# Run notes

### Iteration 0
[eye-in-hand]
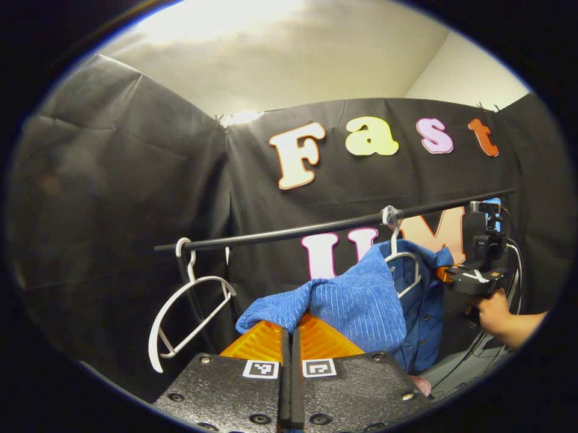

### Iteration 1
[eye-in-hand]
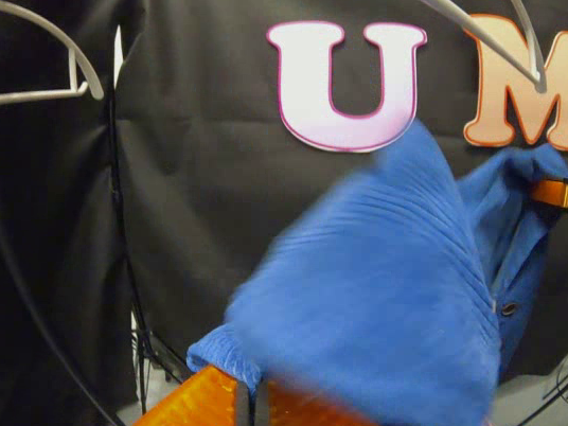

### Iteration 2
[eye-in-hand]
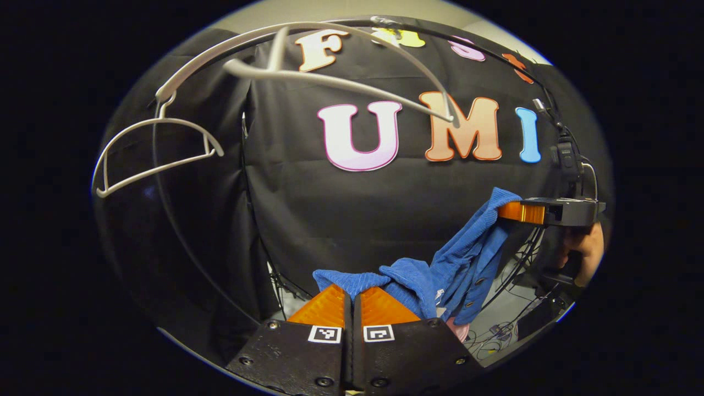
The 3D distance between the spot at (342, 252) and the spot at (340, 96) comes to 69 cm.
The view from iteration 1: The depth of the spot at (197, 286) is 73 cm.
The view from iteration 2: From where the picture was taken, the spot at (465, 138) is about 48 cm away.
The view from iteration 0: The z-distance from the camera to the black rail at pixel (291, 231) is 27 cm.
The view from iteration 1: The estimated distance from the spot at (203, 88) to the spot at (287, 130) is 19 cm.
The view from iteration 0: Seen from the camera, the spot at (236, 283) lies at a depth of 75 cm.
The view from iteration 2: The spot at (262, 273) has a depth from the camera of 73 cm.
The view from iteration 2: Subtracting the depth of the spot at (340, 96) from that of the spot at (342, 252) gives 15 cm.
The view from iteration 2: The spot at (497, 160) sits 48 cm from the camera.
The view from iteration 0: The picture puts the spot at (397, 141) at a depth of 67 cm.
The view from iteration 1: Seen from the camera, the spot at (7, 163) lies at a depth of 41 cm.
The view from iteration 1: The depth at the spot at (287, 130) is 61 cm.
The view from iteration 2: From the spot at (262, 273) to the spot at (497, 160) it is 118 cm.
